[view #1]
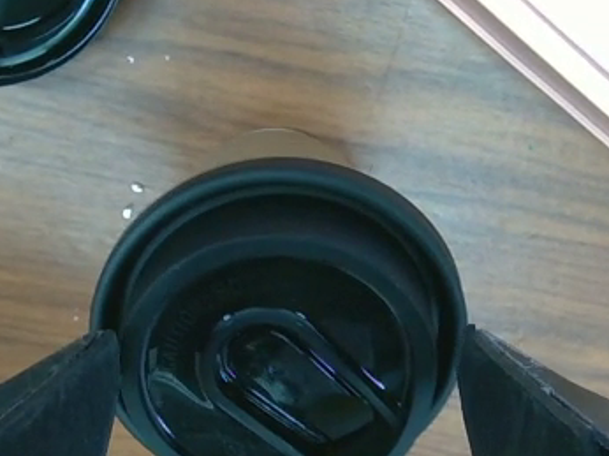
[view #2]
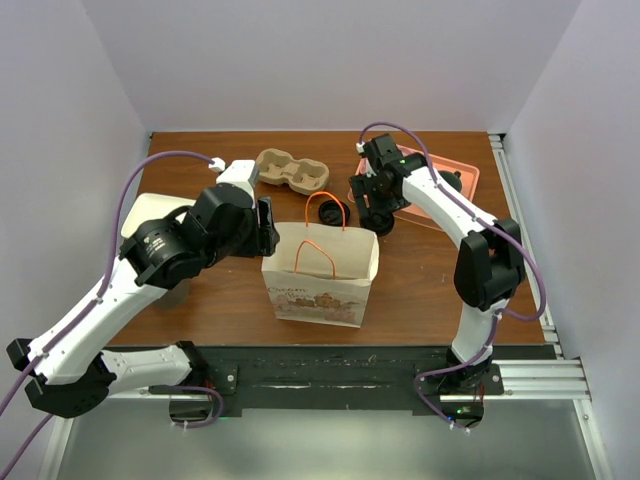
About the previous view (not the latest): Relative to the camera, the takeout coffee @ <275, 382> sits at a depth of 15.4 cm.
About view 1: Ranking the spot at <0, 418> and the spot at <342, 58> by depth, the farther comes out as the spot at <342, 58>.
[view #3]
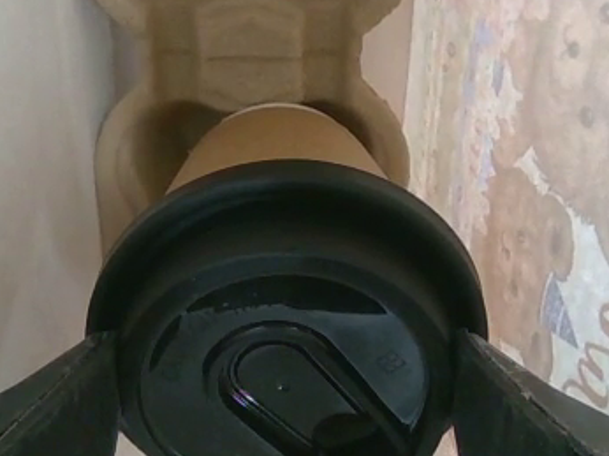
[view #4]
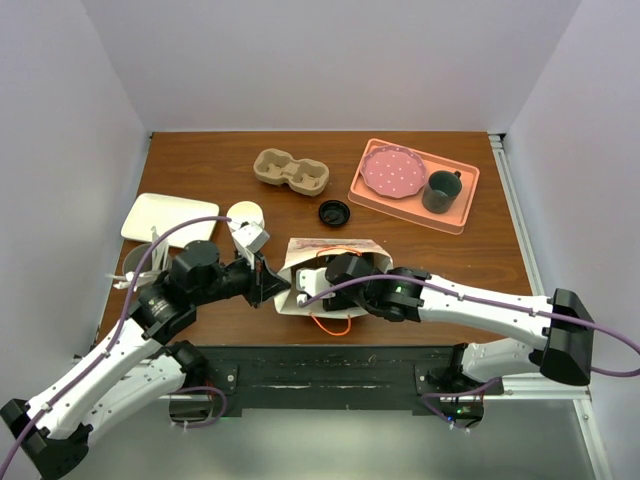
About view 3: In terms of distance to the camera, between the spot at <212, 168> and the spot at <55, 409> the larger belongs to the spot at <212, 168>.
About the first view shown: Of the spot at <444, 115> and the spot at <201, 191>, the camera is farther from the spot at <444, 115>.
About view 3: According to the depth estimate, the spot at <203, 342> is 13.6 cm from the camera.
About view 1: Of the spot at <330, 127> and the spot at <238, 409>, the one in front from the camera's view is the spot at <238, 409>.
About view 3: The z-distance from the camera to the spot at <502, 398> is 10.3 cm.
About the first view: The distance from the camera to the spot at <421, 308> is 14.5 cm.
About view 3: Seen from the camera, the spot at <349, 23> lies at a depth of 22.2 cm.
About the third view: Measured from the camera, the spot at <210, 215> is 13.9 cm away.
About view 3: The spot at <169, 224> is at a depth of 13.9 cm.
